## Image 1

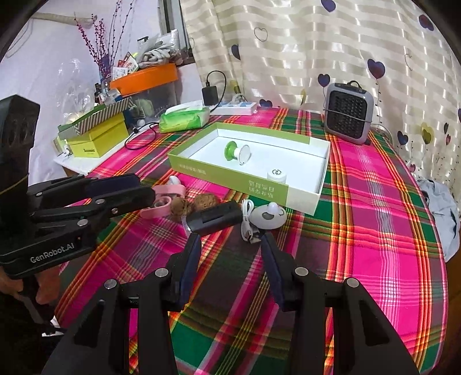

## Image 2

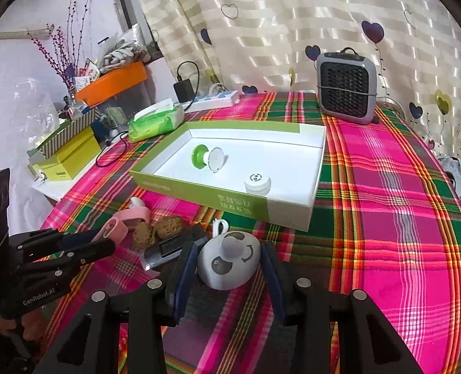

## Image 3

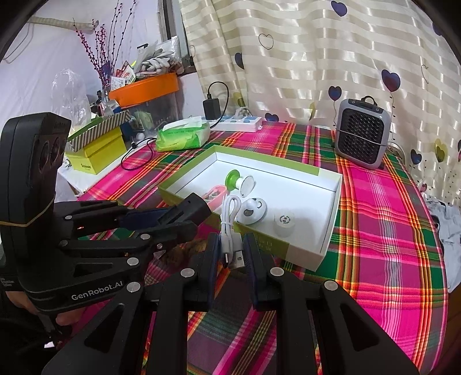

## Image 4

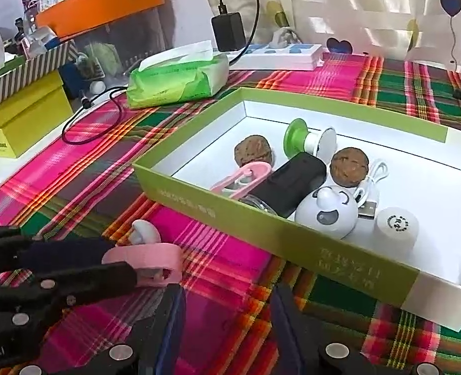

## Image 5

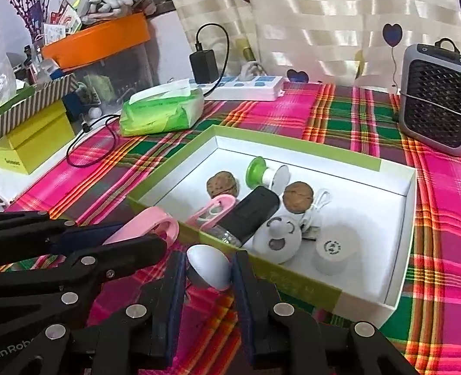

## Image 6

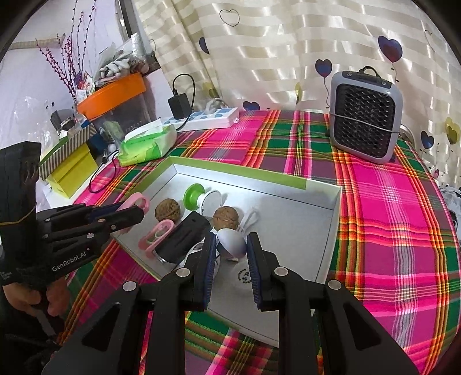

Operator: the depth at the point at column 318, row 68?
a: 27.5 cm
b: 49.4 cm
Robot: a
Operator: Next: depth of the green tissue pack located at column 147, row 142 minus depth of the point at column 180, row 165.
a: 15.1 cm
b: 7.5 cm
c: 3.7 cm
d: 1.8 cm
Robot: b
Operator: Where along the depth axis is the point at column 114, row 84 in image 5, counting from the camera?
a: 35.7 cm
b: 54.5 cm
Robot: b
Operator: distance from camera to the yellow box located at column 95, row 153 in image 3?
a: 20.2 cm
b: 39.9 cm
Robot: b
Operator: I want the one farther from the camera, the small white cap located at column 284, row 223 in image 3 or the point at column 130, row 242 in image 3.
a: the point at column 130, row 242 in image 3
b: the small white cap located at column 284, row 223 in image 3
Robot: b
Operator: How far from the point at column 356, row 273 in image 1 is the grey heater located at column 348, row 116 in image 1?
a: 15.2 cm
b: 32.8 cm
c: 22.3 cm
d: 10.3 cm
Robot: b
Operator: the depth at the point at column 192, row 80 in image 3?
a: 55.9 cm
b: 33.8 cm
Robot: a
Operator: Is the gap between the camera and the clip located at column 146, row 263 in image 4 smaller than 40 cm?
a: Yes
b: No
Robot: a
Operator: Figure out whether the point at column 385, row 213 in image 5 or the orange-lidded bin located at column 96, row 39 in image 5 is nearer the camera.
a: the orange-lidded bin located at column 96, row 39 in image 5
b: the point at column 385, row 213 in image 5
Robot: b
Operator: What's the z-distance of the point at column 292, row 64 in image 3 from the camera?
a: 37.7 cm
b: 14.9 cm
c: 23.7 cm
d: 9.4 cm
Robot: a
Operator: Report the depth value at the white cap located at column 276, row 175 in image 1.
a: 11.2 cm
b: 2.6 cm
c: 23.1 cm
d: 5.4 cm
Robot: c
